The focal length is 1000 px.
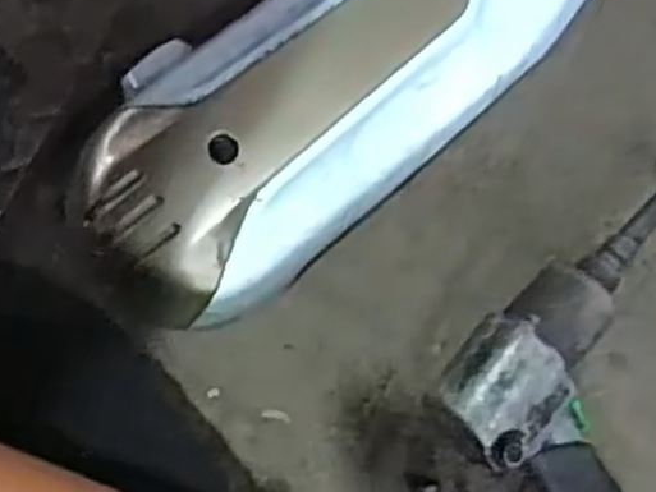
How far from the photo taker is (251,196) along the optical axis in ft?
2.176

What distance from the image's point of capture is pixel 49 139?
70.7cm

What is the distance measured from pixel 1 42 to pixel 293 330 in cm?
30.2

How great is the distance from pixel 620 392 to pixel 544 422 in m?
0.091

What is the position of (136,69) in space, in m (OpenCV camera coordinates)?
(-0.137, -0.126, 0.703)

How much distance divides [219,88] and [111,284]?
0.150 meters

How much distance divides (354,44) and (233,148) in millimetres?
113

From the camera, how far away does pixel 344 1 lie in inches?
27.32

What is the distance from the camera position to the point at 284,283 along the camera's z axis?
718 mm

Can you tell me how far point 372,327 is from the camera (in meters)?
0.754

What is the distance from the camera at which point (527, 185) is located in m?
0.800

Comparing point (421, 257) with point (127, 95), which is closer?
point (127, 95)

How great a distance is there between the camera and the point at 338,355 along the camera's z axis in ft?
2.436

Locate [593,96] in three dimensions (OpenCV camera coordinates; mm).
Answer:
(200, -115, 814)

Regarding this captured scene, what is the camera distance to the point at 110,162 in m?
0.654

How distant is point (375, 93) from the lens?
2.286ft

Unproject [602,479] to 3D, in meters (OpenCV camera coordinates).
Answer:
(0.191, 0.166, 0.741)

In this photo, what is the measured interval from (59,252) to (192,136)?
12.8cm

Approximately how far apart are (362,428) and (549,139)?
26.7 centimetres

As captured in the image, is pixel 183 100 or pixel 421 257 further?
pixel 421 257
